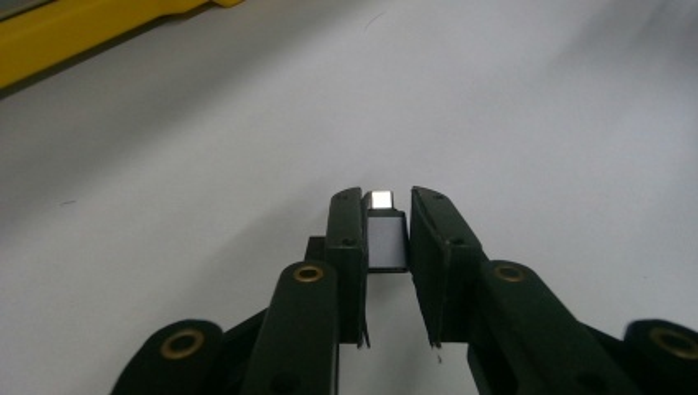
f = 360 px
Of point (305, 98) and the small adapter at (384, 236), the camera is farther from point (305, 98).
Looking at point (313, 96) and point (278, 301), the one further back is point (313, 96).
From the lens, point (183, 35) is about 17 centimetres away.
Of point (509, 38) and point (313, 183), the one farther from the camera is point (509, 38).
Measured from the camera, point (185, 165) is 14 centimetres away.
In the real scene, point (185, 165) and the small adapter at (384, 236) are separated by 9 centimetres, point to point.
